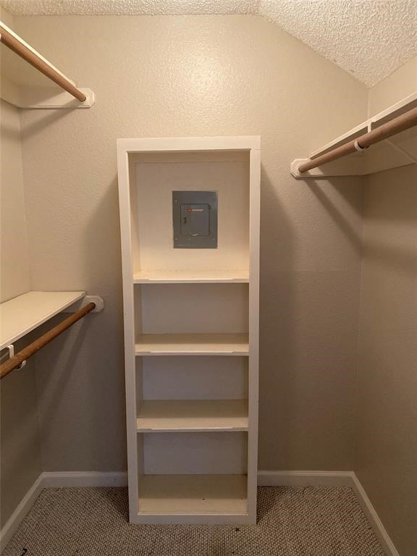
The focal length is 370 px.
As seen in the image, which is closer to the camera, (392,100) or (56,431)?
(392,100)

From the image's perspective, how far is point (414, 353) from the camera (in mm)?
1412

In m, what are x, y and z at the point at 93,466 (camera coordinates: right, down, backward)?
(-0.62, 1.02, -2.02)

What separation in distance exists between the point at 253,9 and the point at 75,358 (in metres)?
1.90

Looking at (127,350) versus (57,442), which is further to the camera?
(57,442)

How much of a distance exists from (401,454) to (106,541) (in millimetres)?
1335

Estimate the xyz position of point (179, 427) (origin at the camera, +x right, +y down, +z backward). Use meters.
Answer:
(-0.13, 0.69, -1.71)

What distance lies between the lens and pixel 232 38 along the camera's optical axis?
175cm

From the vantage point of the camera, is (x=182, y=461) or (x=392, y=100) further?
(x=182, y=461)

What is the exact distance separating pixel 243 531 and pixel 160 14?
2.43 metres

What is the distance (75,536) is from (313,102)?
2.31m

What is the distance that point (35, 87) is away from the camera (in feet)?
5.77

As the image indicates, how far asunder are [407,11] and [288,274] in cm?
111

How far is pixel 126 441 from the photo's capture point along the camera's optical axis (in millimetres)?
2000

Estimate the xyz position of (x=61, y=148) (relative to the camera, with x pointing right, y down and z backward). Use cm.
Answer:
(-72, -63, -182)

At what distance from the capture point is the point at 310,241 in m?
1.86

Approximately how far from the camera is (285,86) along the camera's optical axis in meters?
1.78

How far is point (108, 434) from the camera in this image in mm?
1997

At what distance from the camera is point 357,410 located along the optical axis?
1953 mm

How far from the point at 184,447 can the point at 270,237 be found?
119 cm

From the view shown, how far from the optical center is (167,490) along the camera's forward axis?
188 cm
